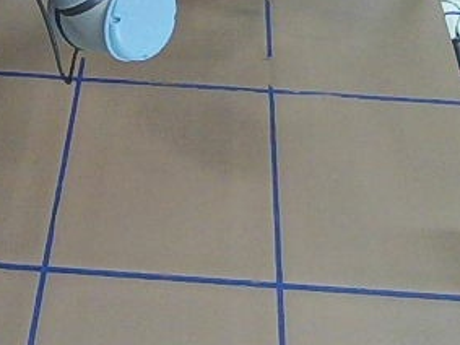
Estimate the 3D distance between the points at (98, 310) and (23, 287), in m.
0.133
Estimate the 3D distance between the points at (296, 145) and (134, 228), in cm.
35.4
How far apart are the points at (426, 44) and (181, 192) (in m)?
0.650
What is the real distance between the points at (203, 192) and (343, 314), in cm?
31.0
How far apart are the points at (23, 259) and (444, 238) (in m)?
0.736
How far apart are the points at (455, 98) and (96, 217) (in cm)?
76.2
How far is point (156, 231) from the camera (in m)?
1.062
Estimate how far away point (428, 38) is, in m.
1.321
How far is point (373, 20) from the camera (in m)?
1.353
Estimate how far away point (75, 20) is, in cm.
76.9
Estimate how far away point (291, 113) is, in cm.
121.1
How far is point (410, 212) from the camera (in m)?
1.083
